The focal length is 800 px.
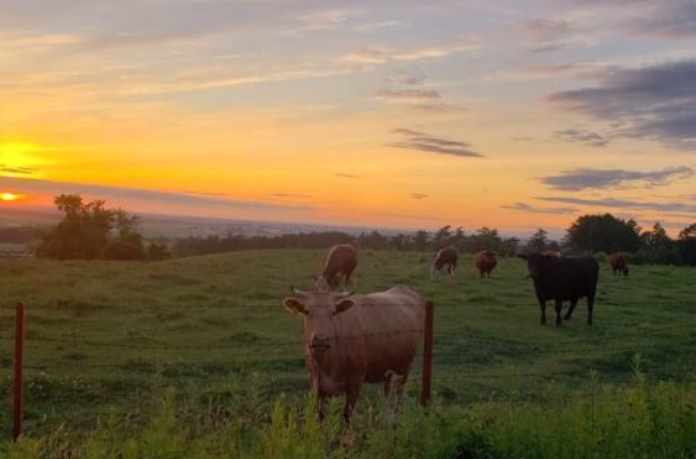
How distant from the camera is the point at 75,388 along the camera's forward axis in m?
12.5

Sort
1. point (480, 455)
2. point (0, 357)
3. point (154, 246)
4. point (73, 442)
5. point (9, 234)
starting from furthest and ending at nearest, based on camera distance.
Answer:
point (9, 234), point (154, 246), point (0, 357), point (73, 442), point (480, 455)

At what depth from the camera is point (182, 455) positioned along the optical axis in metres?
6.53

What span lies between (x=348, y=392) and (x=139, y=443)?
14.1ft

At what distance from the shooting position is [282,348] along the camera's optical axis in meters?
16.8

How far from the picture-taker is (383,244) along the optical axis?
6736cm

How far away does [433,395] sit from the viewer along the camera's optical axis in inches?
502

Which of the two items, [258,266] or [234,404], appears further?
[258,266]

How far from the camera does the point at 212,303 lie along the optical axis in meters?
23.5

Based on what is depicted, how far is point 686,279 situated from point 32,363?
34.2 meters

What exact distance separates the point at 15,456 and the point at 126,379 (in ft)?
23.5

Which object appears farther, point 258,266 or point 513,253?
point 513,253

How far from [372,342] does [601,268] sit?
40209mm

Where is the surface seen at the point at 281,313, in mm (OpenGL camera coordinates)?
(-1803, -2273, -21976)

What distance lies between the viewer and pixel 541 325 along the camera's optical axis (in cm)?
2283

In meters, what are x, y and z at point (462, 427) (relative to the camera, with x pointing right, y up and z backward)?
(1.11, -1.92, -7.91)

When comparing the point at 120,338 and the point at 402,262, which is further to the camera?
the point at 402,262

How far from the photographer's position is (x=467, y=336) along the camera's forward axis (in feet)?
63.1

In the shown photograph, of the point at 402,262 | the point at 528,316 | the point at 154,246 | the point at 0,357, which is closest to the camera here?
the point at 0,357

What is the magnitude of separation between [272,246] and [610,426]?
58179 mm

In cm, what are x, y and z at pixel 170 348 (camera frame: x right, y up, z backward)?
(-361, -242, -1653)

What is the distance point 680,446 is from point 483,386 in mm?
5717

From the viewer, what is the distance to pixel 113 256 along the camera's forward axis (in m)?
48.3
